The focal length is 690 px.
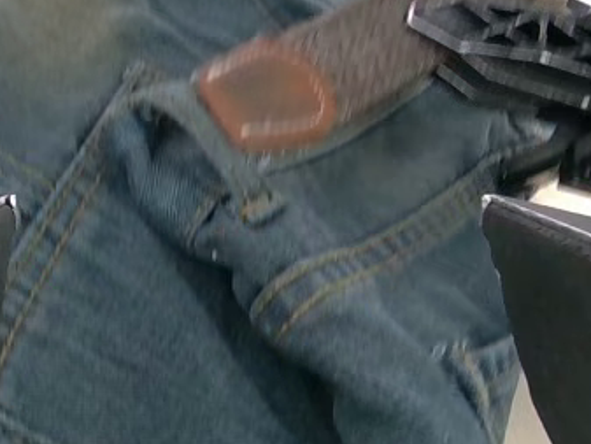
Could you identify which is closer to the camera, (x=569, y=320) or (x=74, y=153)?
(x=569, y=320)

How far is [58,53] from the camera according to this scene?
0.199 m

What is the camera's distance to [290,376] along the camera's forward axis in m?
0.172

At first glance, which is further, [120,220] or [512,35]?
[512,35]

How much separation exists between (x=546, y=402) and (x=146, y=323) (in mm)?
90

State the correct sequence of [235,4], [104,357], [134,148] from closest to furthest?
[104,357] < [134,148] < [235,4]

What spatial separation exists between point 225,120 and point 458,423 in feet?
0.326

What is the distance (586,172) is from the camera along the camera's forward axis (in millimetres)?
251

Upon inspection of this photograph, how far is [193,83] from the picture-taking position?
0.663 feet

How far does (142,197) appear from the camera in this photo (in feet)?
0.573

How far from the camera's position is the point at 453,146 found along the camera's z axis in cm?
28.0

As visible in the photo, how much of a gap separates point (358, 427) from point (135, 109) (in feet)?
0.330

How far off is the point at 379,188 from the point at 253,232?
0.254 feet

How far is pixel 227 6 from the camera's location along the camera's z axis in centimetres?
28.1

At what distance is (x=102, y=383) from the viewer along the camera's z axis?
0.455ft

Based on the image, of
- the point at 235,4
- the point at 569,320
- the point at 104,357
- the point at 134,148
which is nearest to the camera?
the point at 569,320

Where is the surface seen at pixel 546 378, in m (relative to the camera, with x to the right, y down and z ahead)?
(0.031, 0.019, 0.092)

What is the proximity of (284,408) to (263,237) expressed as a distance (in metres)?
0.041

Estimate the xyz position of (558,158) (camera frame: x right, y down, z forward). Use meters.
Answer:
(0.091, -0.023, 0.257)

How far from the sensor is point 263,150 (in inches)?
7.89

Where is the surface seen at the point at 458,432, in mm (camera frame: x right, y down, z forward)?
(35, 46, 161)

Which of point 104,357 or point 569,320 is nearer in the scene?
point 569,320
